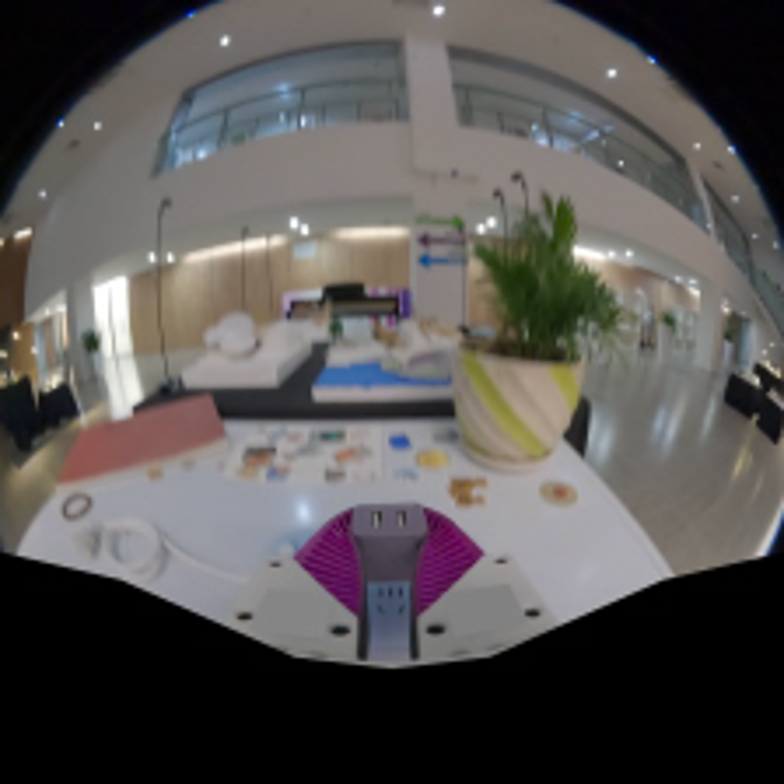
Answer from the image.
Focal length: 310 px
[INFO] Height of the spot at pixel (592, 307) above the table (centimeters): 21.9
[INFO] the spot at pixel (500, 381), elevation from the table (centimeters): 13.0
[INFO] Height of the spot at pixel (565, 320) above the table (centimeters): 20.1
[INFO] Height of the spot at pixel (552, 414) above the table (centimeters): 9.4
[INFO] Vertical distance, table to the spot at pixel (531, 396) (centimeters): 11.7
